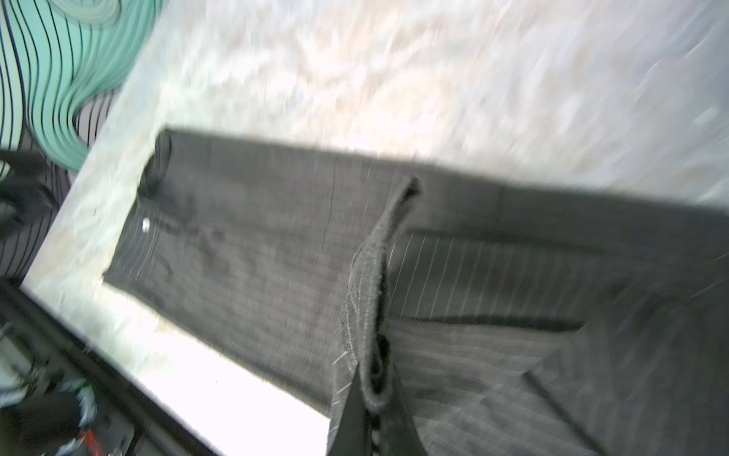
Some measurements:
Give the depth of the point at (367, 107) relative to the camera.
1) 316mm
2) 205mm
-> 1)
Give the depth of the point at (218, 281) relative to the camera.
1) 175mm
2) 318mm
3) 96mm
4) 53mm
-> 2)
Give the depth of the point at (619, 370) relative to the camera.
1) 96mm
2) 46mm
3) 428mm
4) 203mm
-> 4)
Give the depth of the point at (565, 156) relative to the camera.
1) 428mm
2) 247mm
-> 2)
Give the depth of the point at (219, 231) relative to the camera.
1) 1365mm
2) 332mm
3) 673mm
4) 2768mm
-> 2)
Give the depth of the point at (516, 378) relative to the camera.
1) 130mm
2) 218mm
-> 2)
